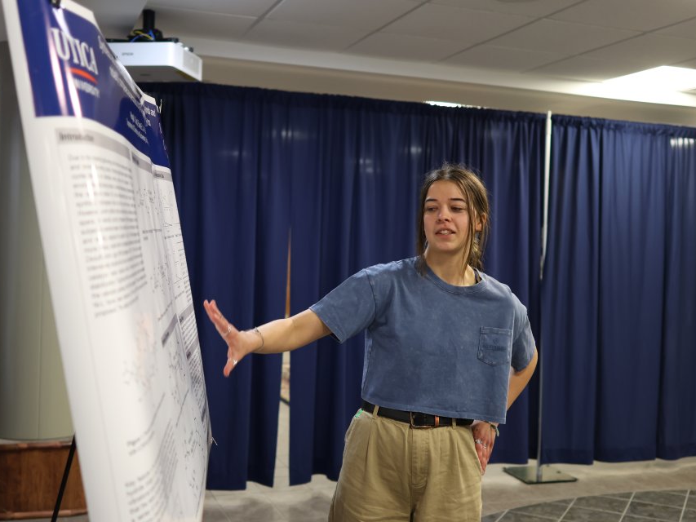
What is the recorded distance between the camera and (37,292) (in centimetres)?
391

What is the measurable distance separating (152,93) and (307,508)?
8.31ft

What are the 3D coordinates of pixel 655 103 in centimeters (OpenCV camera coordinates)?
(230, -118, 565)

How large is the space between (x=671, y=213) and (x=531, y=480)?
7.04ft

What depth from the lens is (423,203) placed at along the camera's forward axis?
7.03ft

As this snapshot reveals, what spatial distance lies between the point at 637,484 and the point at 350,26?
3396 mm

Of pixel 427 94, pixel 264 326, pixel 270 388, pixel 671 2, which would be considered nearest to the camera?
pixel 264 326

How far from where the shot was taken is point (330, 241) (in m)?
4.68

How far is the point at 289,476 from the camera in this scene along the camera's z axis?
180 inches

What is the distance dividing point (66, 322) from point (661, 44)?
4.19 metres

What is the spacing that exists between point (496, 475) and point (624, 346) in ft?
4.12

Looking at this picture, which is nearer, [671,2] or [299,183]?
[671,2]

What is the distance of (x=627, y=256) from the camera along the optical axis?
17.1ft

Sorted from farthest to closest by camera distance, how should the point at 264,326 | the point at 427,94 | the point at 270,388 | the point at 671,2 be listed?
the point at 427,94
the point at 270,388
the point at 671,2
the point at 264,326

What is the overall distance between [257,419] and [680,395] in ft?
9.96

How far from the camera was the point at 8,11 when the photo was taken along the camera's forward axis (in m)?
0.84

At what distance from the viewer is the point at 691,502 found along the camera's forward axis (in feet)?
15.0

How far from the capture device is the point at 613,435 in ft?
17.0

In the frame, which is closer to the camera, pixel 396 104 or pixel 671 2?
pixel 671 2

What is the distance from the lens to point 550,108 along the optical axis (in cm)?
577

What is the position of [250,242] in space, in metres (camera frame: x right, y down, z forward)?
(-0.57, -0.11, 4.43)

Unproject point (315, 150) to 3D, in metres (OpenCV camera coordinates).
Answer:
(-0.20, -0.67, 4.60)

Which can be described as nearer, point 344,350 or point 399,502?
point 399,502
